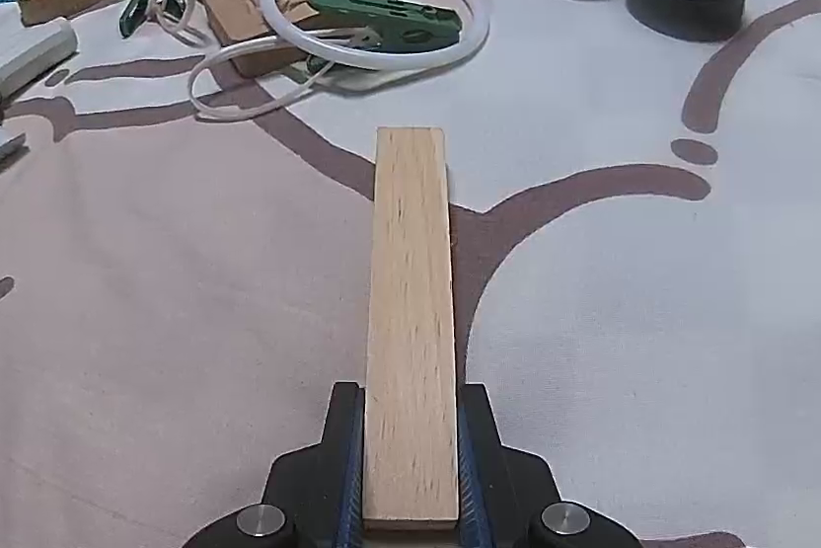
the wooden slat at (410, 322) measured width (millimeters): 17
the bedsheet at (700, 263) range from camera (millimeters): 129
